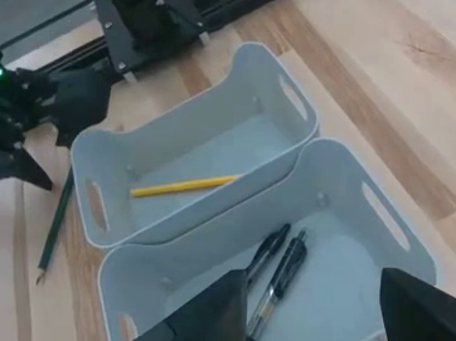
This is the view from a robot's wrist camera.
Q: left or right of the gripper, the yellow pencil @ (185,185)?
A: left
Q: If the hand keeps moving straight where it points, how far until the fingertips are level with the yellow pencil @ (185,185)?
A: 288 mm
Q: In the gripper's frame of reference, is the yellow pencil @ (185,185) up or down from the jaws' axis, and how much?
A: 59 mm down
